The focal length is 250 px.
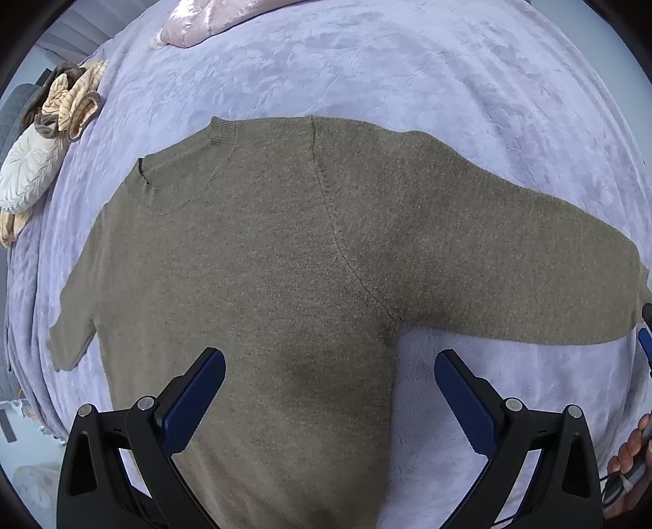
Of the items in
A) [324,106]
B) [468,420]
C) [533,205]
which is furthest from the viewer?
[324,106]

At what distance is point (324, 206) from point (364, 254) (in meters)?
0.051

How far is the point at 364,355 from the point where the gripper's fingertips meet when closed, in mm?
74

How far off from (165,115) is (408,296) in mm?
390

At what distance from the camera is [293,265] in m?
0.205

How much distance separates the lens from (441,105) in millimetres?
184

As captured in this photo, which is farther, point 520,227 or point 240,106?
point 240,106

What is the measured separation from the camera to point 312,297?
0.201 m

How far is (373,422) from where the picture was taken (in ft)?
0.616

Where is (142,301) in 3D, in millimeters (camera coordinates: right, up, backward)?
(-221, -29, -240)

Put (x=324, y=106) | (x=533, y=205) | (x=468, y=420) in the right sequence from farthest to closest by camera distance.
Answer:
(x=324, y=106) > (x=533, y=205) > (x=468, y=420)

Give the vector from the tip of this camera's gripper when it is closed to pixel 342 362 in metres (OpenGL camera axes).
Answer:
(0.011, -0.034, -0.065)

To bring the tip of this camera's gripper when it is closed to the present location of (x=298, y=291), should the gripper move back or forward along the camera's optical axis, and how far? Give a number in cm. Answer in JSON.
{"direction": "forward", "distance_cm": 7.3}

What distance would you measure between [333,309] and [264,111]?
8.25 inches

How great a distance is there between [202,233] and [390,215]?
176mm

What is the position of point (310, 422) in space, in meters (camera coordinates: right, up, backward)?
(-0.016, -0.129, -0.197)

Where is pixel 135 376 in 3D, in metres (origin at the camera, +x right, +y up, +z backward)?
(-0.257, -0.132, -0.242)

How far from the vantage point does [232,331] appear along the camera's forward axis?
0.214 meters

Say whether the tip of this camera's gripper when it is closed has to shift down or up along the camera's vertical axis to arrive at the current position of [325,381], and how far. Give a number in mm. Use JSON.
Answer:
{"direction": "down", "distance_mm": 52}

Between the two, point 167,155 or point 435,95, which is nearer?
point 435,95

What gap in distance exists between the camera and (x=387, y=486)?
0.180 m

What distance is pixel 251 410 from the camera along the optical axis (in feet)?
0.680

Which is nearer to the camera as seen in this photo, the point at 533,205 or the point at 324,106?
the point at 533,205

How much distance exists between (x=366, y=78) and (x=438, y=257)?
19.3cm

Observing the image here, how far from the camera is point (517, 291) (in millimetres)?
167

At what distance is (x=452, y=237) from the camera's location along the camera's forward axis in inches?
7.14

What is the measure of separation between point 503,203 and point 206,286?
0.919 feet
